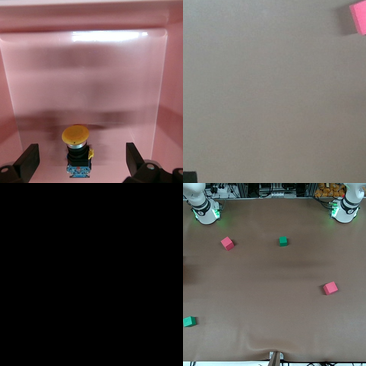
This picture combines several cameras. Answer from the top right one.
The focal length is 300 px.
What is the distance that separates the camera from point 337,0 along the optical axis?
58.5 centimetres

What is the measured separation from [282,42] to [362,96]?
0.21 meters

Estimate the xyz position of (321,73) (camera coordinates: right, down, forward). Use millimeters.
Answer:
(102, -40, 630)

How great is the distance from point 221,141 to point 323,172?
9.80 inches

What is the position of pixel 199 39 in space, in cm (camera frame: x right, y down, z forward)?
(-16.0, -11.2, 64.7)

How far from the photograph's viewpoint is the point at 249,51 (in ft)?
2.10

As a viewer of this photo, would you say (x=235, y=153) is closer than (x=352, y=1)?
No

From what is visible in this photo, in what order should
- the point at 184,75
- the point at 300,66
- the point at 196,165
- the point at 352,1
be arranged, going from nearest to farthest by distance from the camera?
the point at 352,1
the point at 300,66
the point at 184,75
the point at 196,165

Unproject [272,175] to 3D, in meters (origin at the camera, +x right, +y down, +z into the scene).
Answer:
(-0.002, 0.198, 0.710)

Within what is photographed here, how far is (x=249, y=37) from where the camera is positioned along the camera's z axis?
0.63 meters

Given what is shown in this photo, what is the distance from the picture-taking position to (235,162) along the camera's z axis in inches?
28.10

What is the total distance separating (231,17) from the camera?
0.62 metres

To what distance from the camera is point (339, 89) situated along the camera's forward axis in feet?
2.08

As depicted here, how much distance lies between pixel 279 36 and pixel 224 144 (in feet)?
0.94

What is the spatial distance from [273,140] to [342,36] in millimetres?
281

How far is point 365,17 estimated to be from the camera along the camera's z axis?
532 millimetres

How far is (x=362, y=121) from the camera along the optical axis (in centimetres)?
64.6

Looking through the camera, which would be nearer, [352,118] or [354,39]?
[354,39]

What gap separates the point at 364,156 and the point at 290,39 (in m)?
0.32

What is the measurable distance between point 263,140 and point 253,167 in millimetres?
75

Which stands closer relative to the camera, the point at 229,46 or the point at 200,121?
the point at 229,46

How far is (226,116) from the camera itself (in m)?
0.69

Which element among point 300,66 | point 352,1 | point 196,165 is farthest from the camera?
point 196,165
